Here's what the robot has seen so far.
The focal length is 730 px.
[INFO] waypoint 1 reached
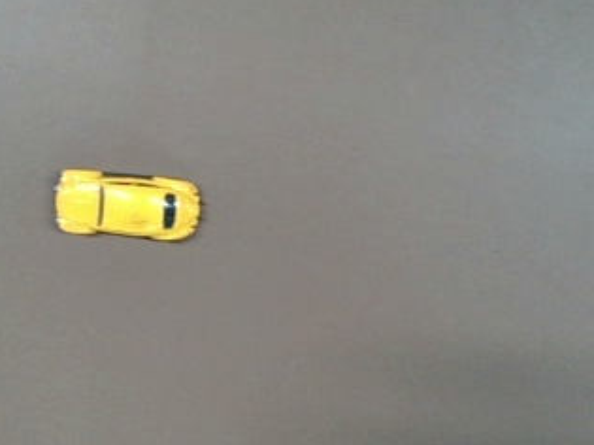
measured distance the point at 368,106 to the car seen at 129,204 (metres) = 0.192
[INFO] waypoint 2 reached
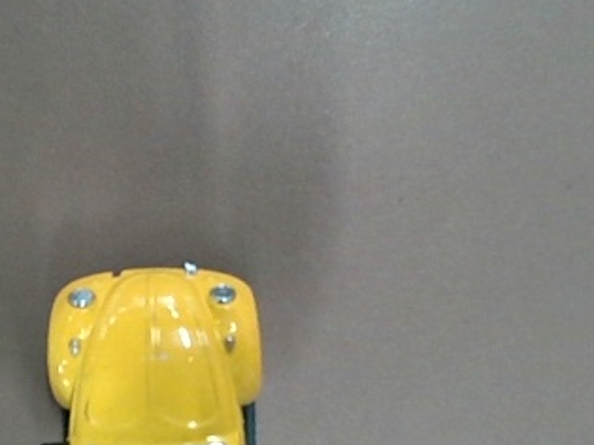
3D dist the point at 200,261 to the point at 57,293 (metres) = 0.035
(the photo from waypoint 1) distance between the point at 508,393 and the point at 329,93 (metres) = 0.271
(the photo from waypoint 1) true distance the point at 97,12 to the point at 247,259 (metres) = 0.217
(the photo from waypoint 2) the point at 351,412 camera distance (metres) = 0.183
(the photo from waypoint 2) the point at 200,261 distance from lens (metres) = 0.175
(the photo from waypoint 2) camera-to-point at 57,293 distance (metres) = 0.170
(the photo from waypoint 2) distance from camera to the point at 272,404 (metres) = 0.180
